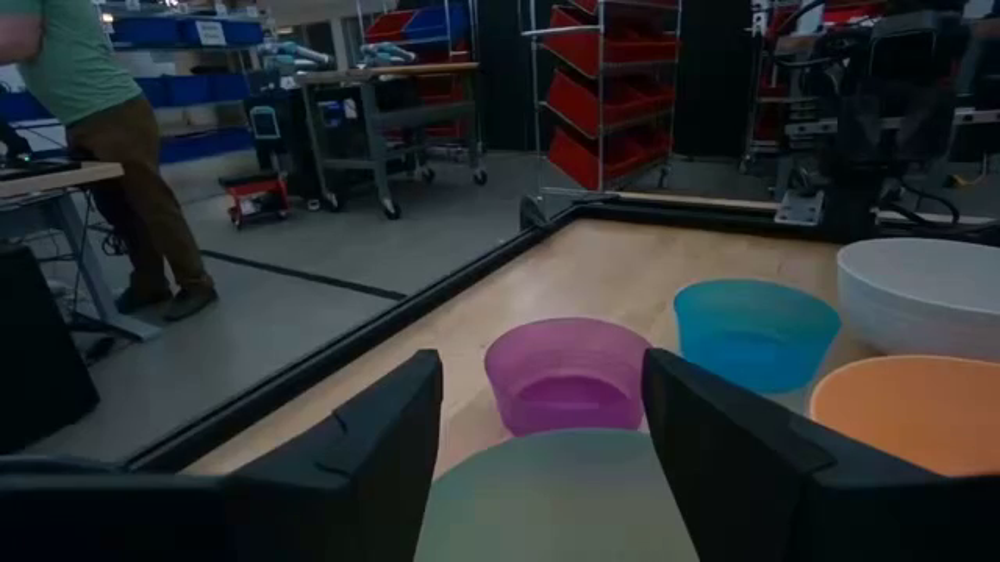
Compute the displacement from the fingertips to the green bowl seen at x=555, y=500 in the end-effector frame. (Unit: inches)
right 0.5 inches, down 4.3 inches, forward 3.2 inches
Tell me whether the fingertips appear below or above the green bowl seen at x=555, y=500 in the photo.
above
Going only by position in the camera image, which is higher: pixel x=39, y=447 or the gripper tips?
the gripper tips
